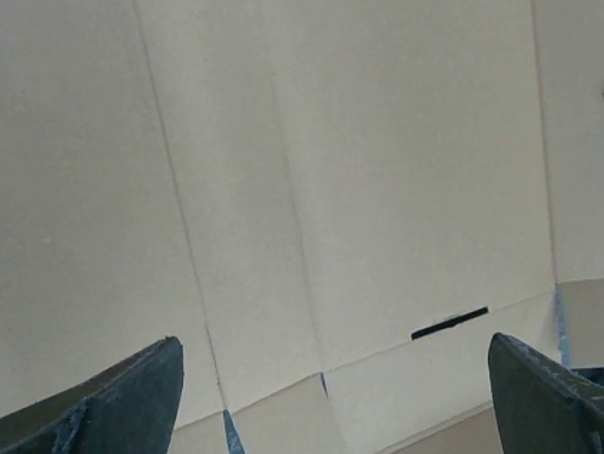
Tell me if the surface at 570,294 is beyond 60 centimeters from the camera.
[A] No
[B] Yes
A

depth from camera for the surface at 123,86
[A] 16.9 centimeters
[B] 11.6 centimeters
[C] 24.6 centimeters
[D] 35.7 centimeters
C

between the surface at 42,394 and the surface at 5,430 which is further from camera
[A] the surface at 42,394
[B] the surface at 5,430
A

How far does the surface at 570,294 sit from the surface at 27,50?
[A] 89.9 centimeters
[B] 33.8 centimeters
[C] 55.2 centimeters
B

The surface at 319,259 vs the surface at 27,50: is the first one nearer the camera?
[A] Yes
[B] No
B

